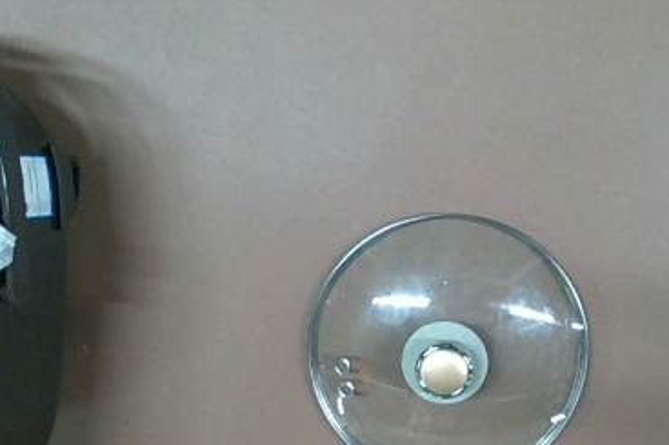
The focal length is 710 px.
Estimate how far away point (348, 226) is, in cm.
59.9
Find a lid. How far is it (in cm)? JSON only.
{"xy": [448, 331], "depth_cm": 57.8}
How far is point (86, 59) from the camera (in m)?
0.58
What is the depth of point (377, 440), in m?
0.63
